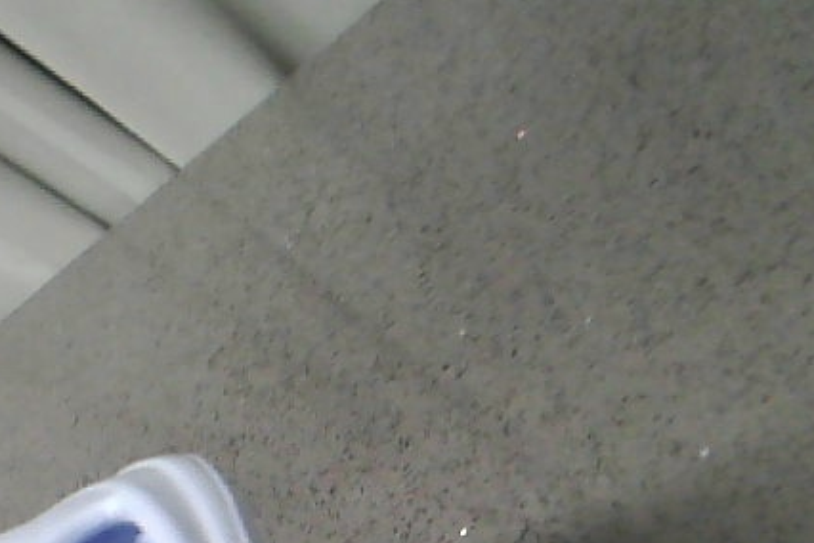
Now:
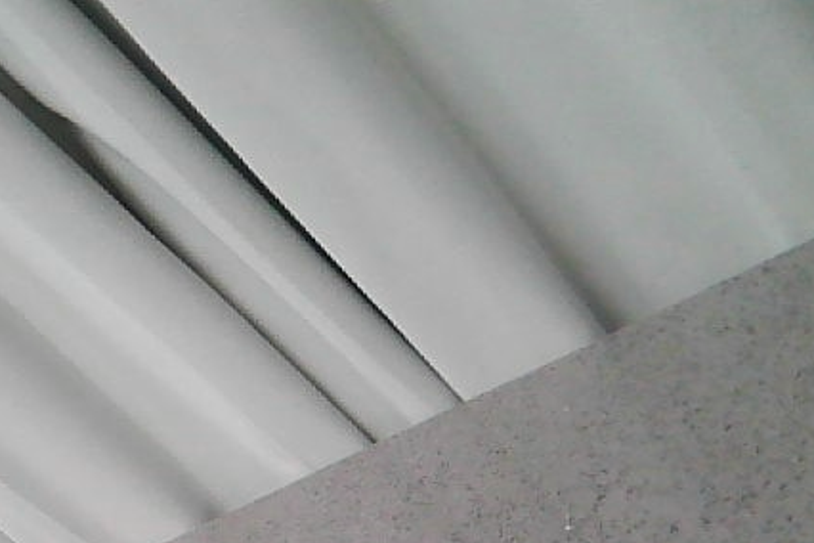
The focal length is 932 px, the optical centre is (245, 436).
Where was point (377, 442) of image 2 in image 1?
[112, 226]
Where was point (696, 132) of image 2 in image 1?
out of view
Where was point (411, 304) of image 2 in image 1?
[110, 79]
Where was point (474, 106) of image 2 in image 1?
out of view
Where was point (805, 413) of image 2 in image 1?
[446, 102]
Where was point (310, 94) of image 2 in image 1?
out of view
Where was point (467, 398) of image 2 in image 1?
[183, 164]
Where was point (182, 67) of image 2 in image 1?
out of view
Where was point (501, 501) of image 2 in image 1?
[230, 244]
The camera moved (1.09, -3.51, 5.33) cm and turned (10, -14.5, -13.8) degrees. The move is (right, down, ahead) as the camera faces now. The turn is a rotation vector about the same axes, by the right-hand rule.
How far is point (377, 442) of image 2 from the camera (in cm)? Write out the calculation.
Match in image 1: (112, 226)
Lens distortion: small
With the camera's turn undone = (112, 226) rotated by (-10, 14.5, 13.8) degrees = (381, 394)
Disparity in y = 394 - 442 = -48 px
Pixels from centre = 394 - 436 = -42 px
Depth = (focal length × move down - pixels from centre × move ahead) / disparity = (932 × (-3.51) - (-42) × 5.33) / (-48) = (-3271.32 - (-223.86)) / (-48) = -3047.46 / (-48) = 63.5 cm
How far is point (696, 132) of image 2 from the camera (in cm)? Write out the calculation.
Match in image 1: out of view, so can't triangulate
Depth by eye ≈ 46.0 cm
